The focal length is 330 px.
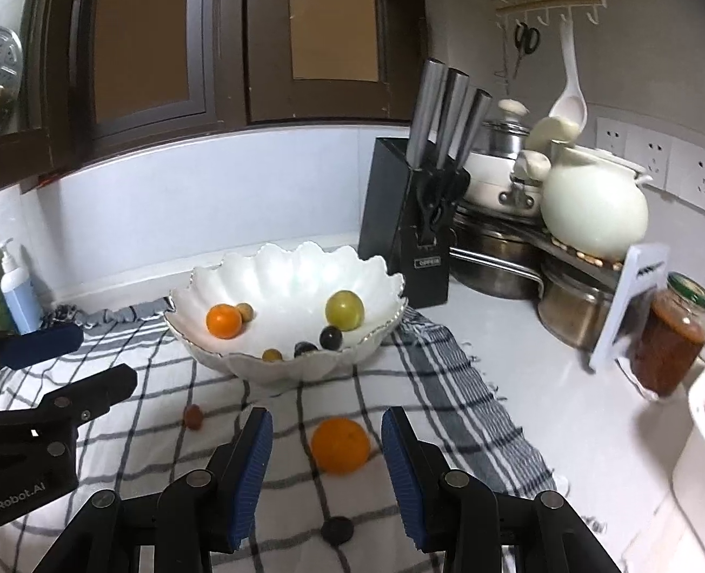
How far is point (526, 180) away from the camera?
42.5 centimetres

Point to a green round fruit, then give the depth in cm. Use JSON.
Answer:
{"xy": [345, 310], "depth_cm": 38.4}

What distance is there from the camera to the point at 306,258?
493mm

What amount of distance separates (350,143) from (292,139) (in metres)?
0.097

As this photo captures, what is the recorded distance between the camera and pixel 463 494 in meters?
0.067

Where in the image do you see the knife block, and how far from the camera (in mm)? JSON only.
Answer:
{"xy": [406, 235], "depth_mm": 422}

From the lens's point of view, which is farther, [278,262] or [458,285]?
[458,285]

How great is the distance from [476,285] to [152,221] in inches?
20.65

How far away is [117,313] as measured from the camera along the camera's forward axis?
43.3 cm

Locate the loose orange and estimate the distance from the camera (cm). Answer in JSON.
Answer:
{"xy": [340, 446], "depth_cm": 22.2}

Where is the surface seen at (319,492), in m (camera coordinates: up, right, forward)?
(-0.153, -0.023, 0.214)

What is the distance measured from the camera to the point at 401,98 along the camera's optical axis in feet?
1.887

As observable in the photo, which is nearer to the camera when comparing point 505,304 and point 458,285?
point 505,304

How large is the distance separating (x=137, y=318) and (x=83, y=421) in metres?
0.399

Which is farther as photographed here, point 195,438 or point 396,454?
point 195,438

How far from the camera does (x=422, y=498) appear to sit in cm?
6.9

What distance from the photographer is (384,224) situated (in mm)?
447

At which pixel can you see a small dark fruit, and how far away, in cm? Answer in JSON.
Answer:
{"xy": [337, 531], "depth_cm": 17.6}

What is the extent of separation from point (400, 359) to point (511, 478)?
17.9 cm

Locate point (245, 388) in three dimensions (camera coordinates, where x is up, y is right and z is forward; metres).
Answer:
(-0.103, -0.109, 0.314)

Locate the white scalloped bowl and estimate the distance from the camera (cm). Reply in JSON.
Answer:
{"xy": [236, 283], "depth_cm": 45.8}

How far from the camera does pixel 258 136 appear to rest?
0.461m
